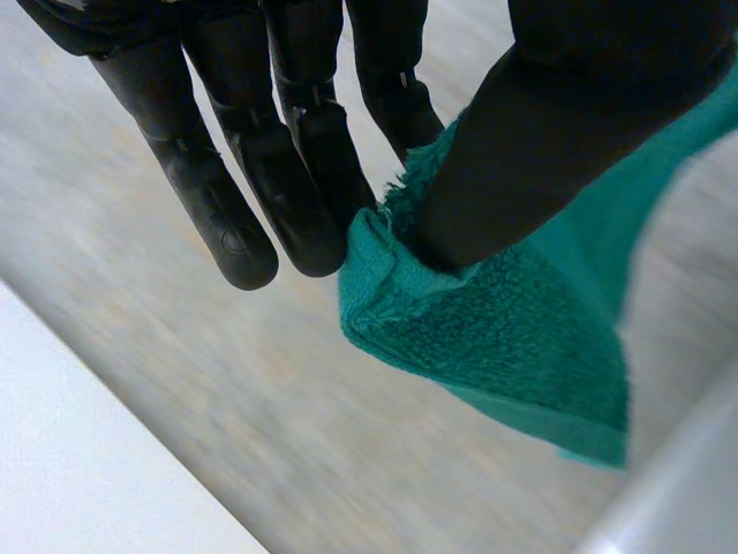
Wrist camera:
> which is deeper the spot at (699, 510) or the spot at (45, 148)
the spot at (45, 148)
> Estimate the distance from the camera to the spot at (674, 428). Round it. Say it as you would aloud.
twenty inches
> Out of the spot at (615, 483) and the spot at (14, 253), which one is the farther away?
the spot at (14, 253)
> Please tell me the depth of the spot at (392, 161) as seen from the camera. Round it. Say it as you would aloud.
twenty-three inches
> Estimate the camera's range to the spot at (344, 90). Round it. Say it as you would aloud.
twenty-four inches
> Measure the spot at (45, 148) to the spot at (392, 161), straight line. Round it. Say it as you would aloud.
twenty inches
